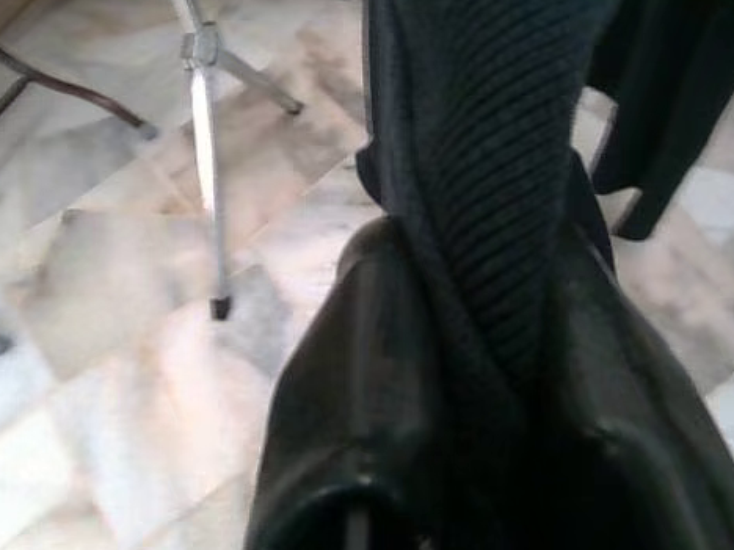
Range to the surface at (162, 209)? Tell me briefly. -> The surface at (162, 209) lies at roughly 105.9 centimetres from the camera.
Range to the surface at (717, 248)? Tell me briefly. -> The surface at (717, 248) lies at roughly 90.8 centimetres from the camera.
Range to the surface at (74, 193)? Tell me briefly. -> The surface at (74, 193) lies at roughly 110.1 centimetres from the camera.
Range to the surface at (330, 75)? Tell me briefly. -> The surface at (330, 75) lies at roughly 121.7 centimetres from the camera.
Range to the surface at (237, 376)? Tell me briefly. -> The surface at (237, 376) lies at roughly 86.9 centimetres from the camera.
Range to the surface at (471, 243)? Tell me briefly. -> The surface at (471, 243) lies at roughly 6.2 centimetres from the camera.
